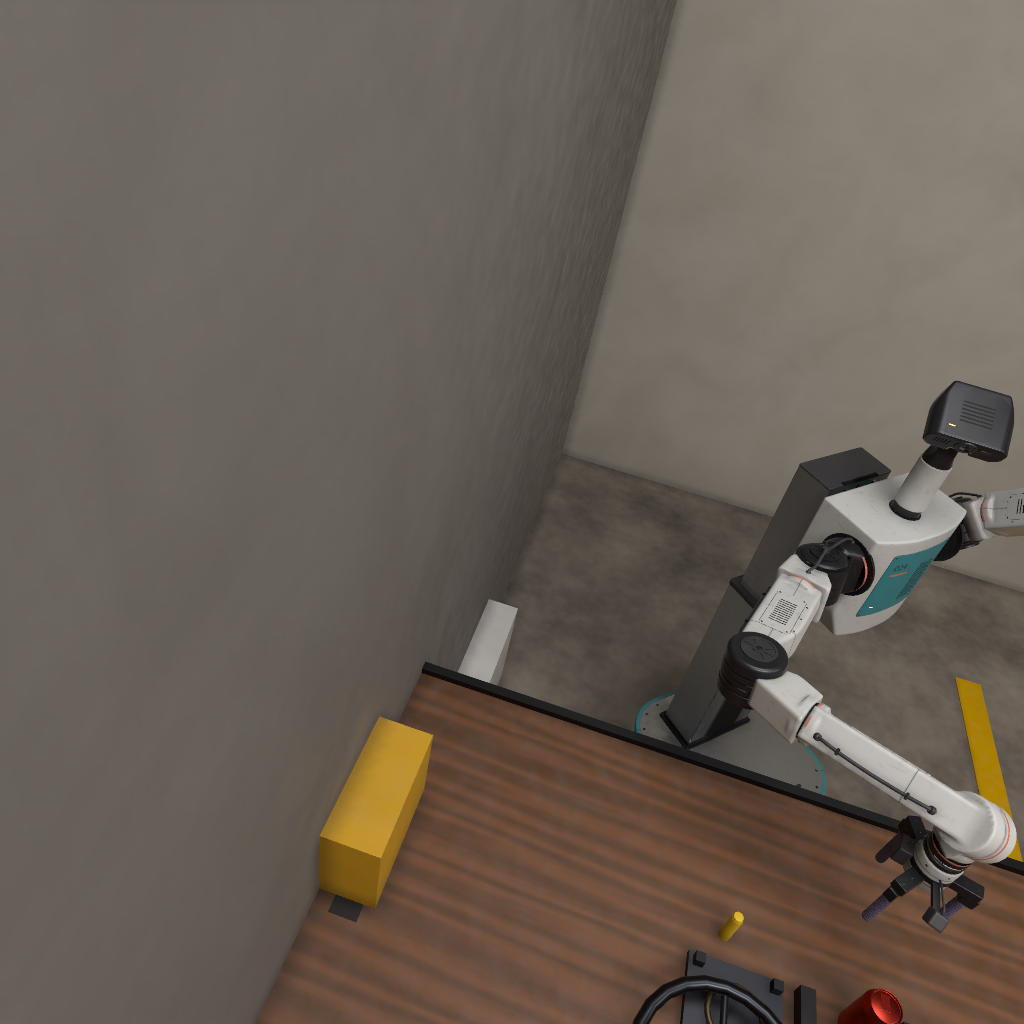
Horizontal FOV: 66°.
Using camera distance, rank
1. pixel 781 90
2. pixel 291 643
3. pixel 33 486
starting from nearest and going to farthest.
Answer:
pixel 33 486, pixel 291 643, pixel 781 90

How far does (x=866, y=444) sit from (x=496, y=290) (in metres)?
2.66

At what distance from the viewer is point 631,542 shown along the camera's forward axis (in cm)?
345.6

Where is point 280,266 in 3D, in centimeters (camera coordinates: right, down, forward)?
(-16.0, -16.9, 54.5)

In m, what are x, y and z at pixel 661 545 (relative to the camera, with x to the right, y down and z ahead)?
(0.657, 0.147, 3.474)

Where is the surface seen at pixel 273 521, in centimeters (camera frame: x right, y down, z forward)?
(-20.1, 0.8, 66.8)

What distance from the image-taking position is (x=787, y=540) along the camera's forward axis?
74.06 inches

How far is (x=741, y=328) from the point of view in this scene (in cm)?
325.6

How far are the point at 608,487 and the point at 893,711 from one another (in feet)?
4.95

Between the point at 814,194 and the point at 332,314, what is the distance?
2742 millimetres

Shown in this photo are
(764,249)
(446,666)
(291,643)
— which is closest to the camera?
(291,643)

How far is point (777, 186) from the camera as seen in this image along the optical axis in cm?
290.1

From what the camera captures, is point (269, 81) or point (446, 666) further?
point (446, 666)

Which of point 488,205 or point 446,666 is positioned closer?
point 488,205

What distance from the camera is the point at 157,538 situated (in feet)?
1.63

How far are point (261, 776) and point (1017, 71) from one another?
3023 mm

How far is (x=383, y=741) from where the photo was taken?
134.3cm

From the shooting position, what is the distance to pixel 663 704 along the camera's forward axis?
8.175ft

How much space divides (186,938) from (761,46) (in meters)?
2.97

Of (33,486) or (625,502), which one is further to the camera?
(625,502)

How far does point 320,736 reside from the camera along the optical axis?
1.03m

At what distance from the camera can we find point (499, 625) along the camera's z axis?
2509 millimetres

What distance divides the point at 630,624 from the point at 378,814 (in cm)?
196.1
